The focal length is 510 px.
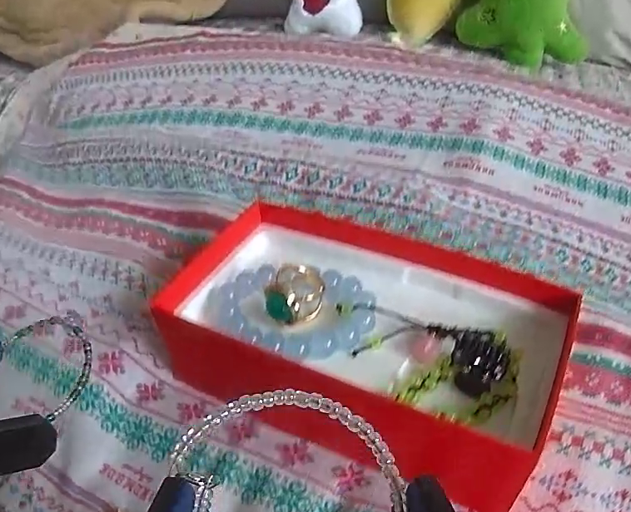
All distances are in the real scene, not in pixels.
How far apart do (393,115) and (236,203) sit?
173 mm

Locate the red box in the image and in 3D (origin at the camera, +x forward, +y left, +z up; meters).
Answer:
(445,455), at (0.175, -0.049, -0.072)

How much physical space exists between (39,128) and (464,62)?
0.503m

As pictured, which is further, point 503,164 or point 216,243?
point 503,164

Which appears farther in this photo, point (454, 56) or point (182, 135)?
point (454, 56)

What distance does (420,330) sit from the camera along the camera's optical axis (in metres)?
0.225

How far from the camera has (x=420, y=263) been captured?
0.812 feet

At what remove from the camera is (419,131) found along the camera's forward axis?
0.416 meters

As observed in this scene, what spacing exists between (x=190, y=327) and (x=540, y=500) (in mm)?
171

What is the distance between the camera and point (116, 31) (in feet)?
2.118

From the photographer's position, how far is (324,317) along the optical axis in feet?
0.757

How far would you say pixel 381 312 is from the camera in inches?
9.02

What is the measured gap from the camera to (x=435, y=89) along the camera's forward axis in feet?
1.452

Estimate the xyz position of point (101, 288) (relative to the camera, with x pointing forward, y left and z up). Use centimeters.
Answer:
(29.4, 13.0, -1.6)

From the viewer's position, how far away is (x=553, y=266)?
0.954 ft

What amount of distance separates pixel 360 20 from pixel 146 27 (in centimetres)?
28.8

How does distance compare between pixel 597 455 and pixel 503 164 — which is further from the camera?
pixel 503 164

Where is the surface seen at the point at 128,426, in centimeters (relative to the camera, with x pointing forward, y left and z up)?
(23.4, 9.4, -8.3)
